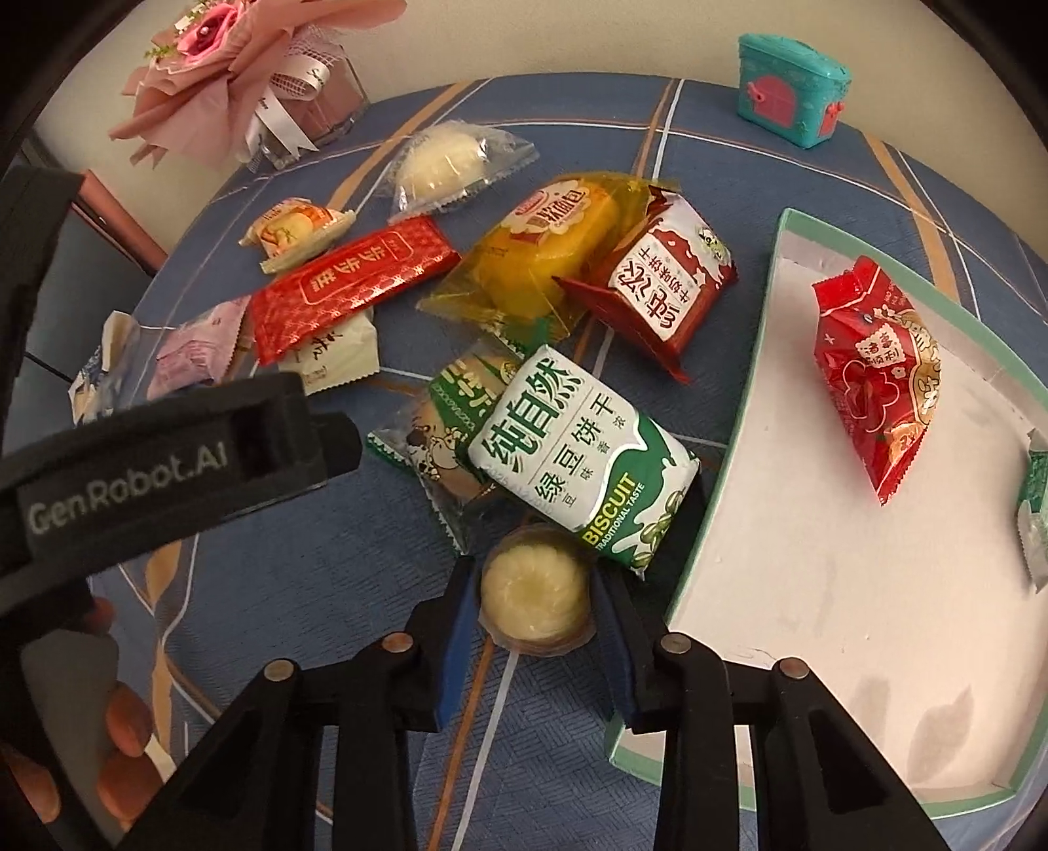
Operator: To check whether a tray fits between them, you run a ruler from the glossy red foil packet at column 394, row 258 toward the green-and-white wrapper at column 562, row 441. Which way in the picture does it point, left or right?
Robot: right
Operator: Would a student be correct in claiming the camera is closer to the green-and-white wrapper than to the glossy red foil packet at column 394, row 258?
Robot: yes
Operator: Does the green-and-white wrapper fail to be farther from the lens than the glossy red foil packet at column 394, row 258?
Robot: yes
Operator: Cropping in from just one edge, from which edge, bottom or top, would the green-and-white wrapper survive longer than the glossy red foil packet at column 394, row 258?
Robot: top
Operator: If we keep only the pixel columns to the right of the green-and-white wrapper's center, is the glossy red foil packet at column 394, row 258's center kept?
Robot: no
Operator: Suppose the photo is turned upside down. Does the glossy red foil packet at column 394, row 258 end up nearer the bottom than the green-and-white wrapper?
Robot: yes
